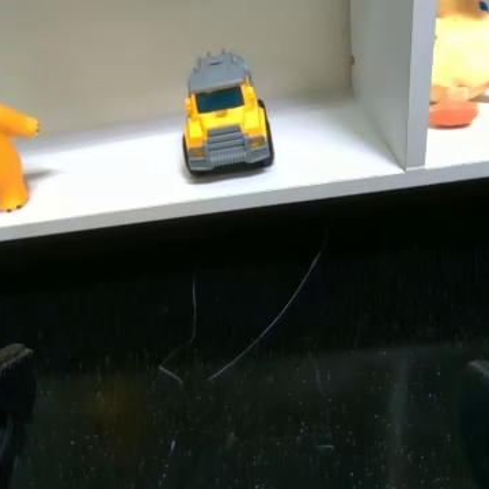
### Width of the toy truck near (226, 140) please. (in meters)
0.056 meters

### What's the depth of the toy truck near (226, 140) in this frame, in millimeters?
293 millimeters

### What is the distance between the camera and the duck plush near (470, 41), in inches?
12.7 inches

